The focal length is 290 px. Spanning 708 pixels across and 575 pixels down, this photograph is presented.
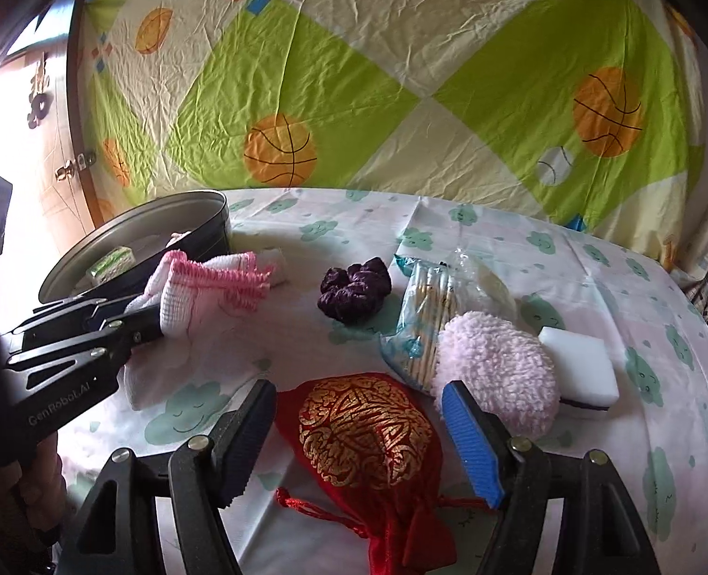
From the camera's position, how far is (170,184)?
574 millimetres

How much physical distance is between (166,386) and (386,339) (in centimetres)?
13.5

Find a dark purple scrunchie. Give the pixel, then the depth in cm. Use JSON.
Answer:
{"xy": [355, 290], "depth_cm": 20.9}

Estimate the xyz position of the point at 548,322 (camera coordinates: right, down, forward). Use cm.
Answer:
(16.7, 2.7, 20.8)

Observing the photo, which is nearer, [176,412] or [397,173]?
[176,412]

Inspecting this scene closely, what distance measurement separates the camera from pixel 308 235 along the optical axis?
1.152ft

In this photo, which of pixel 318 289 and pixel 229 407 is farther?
pixel 318 289

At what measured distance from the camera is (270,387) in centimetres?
10.5

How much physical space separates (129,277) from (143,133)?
58.0 centimetres

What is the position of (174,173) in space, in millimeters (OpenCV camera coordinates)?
(-416, -273, 545)

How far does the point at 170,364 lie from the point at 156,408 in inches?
2.41

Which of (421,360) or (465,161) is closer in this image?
(421,360)

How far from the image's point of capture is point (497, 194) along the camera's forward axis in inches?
16.01

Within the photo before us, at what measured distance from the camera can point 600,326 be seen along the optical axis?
19.7 cm

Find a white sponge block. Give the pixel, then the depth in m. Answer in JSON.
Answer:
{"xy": [582, 366], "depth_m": 0.135}

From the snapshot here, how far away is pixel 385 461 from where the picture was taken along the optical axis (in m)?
0.103

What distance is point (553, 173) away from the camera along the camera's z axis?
1.134 feet

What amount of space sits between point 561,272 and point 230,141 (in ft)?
1.857

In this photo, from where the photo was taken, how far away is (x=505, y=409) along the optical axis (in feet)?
0.380
